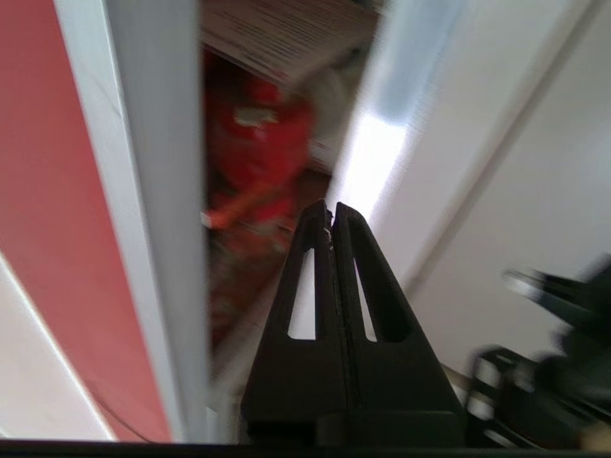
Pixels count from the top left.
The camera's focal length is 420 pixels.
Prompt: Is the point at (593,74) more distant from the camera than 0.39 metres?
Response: yes

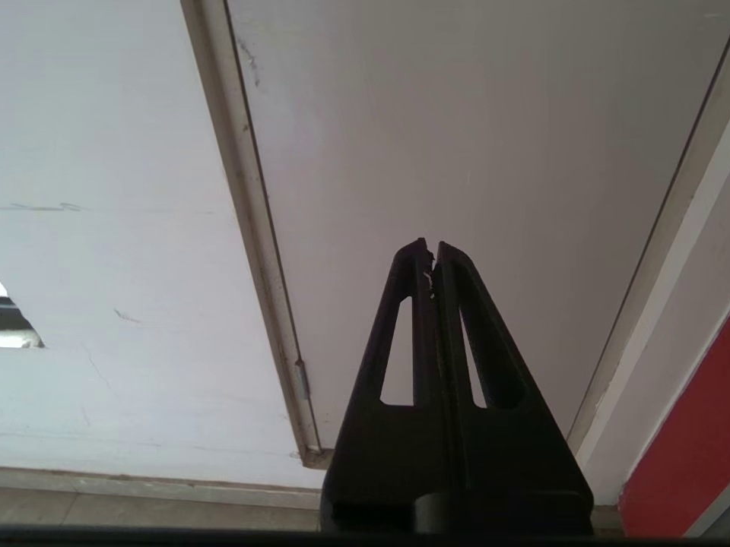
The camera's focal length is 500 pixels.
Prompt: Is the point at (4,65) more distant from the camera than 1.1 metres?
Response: no

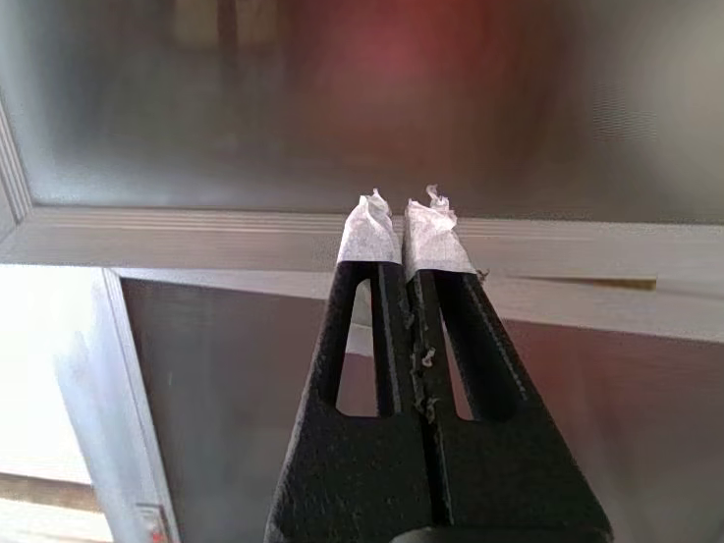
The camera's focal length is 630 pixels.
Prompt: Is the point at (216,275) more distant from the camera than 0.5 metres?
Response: no

